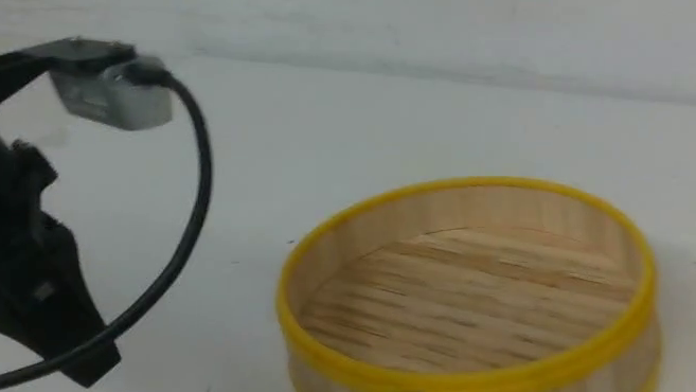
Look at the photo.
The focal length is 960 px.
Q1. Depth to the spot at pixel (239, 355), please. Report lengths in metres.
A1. ~0.587 m

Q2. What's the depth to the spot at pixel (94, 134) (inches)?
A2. ~36.8 in

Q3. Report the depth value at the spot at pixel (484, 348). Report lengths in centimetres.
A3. ~51.4 cm

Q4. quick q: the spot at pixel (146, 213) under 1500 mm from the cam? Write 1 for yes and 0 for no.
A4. 1

